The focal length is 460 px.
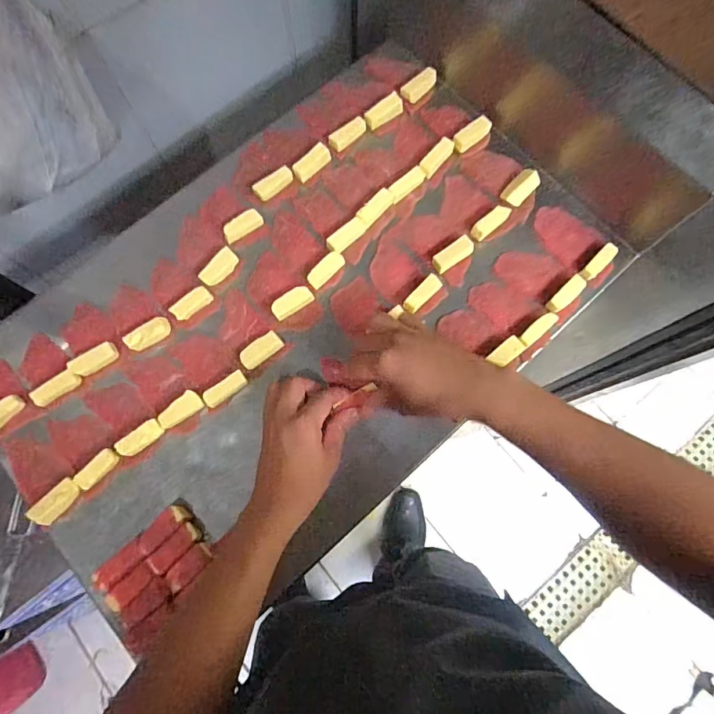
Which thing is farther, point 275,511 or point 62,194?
point 62,194

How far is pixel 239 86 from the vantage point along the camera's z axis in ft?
2.753

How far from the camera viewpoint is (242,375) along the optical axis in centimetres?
49.6

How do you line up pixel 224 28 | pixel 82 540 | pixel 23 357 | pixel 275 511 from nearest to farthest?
pixel 275 511 → pixel 82 540 → pixel 23 357 → pixel 224 28

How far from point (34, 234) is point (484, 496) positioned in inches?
49.12

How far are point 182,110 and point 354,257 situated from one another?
515 millimetres

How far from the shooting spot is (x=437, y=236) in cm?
54.0

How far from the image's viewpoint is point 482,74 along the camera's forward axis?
57.5cm

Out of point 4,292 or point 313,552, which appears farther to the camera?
point 4,292

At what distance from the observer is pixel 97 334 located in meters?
0.517

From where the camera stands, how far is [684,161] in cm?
44.1

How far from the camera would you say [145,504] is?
0.466 metres

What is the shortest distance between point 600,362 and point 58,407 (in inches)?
31.81

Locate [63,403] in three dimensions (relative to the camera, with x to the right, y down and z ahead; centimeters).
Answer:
(-31.5, 5.0, 49.5)

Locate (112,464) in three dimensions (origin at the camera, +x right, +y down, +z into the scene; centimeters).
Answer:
(-25.0, 11.0, 47.2)

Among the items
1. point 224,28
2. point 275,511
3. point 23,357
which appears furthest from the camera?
point 224,28

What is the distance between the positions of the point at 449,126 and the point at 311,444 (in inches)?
17.57

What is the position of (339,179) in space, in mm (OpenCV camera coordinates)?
(-21, -216, 562)

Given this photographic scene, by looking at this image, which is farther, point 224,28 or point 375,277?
point 224,28

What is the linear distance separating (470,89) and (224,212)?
352 mm

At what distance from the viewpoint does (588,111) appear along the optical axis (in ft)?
1.670

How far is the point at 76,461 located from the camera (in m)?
0.486

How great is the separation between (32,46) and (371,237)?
1.242ft
